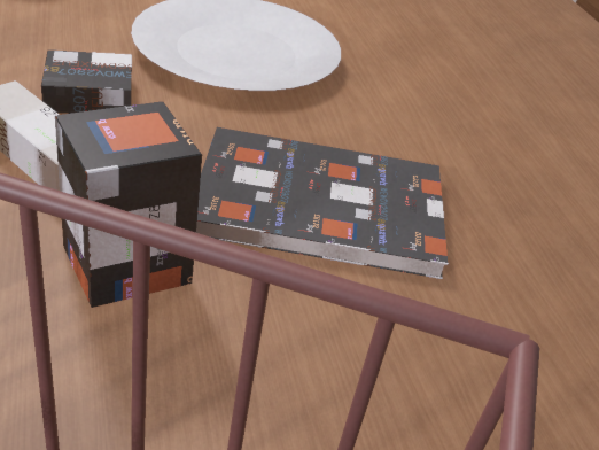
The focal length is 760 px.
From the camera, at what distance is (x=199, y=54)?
84.9cm

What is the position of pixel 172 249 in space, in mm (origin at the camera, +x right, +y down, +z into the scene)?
(-47, 9, 282)

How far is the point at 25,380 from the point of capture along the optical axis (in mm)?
473

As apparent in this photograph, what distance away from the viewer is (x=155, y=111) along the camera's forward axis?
0.527 metres

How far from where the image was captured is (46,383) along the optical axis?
14.07 inches

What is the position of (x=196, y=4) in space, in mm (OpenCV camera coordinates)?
(-123, -262, 925)

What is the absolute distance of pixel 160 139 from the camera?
19.73 inches

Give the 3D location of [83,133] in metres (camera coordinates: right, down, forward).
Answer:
(-0.139, -0.059, 0.493)

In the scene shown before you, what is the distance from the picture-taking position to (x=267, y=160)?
0.682m

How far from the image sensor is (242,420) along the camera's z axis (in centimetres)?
33.1

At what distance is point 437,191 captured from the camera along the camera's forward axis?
26.89 inches

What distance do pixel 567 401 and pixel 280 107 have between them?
41.2 centimetres

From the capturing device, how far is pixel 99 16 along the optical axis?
895 mm
